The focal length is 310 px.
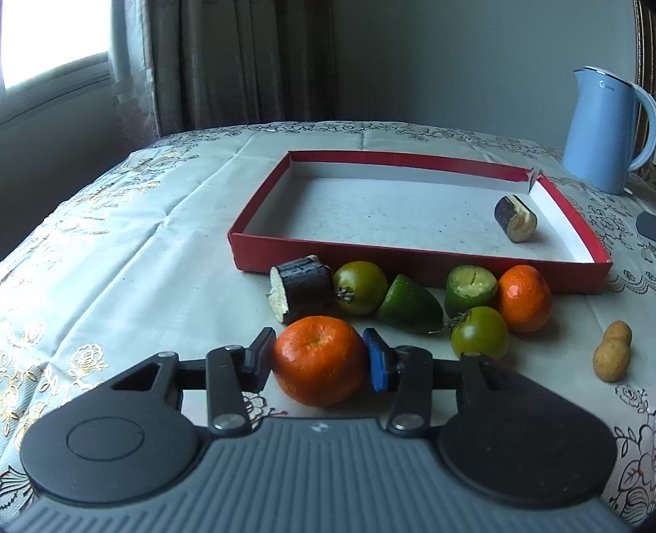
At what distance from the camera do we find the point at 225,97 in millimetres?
770

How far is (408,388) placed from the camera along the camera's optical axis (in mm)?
75

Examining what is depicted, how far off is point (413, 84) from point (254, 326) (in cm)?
120.0

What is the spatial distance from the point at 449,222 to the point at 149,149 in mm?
597

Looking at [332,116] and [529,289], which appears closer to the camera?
[529,289]

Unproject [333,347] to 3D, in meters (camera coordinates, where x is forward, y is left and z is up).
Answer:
(0.123, -0.006, -0.036)

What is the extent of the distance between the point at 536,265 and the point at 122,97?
926 mm

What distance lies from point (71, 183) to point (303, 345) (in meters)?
0.884

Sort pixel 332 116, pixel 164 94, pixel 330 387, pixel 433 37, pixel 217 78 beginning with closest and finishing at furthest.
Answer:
pixel 330 387 → pixel 164 94 → pixel 217 78 → pixel 433 37 → pixel 332 116

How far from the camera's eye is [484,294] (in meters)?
0.160

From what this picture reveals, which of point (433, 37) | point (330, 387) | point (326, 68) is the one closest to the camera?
point (330, 387)

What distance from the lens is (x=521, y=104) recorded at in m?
0.838

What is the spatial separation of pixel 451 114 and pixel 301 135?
82.8 centimetres

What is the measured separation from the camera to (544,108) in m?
0.786

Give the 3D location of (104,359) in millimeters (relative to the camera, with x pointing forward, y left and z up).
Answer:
(158, 142, -66)

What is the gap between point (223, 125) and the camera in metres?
0.800

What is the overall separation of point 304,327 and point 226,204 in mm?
225

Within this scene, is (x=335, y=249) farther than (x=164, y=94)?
No

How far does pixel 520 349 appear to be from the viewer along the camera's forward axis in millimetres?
155

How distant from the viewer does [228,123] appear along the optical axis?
815 mm

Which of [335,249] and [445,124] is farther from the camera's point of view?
[445,124]

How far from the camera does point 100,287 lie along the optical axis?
216 mm

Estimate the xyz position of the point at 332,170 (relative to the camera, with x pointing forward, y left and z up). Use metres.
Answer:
(0.353, -0.016, 0.106)
